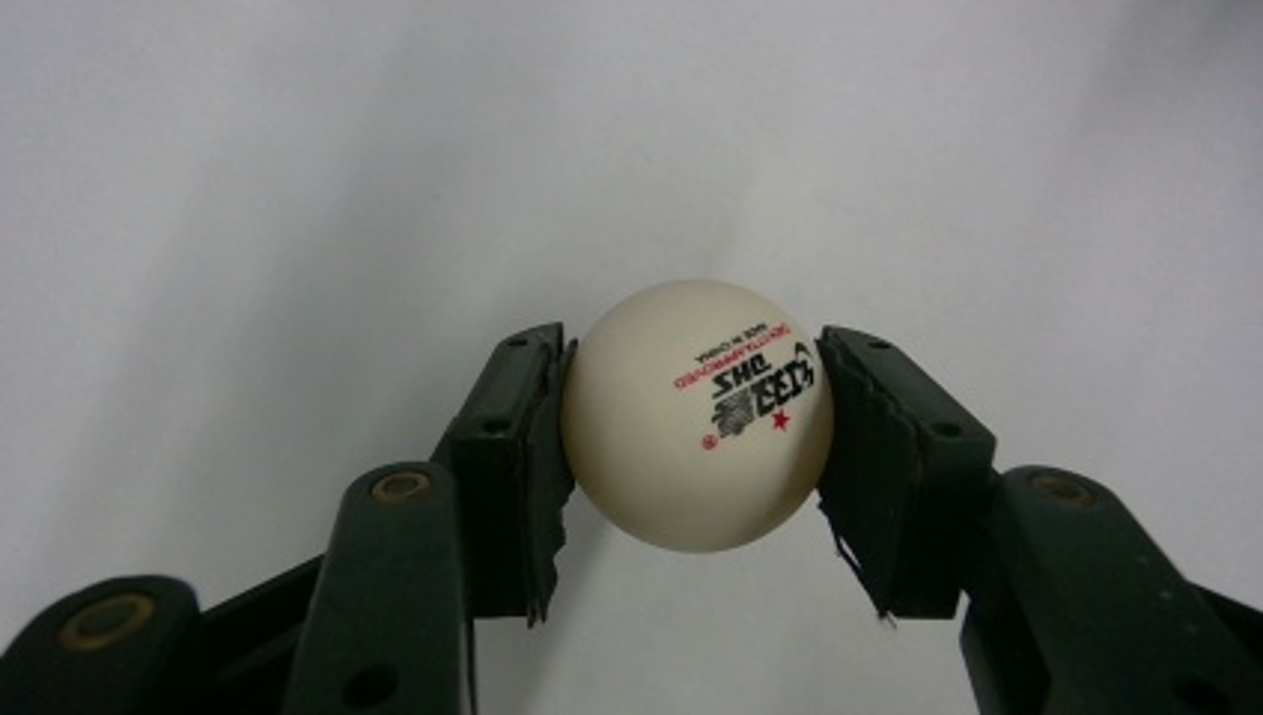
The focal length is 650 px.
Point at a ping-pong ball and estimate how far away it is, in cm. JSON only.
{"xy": [695, 394], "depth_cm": 7.0}
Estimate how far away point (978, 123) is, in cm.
16.9
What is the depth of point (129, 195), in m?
0.152
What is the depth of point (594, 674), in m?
0.162
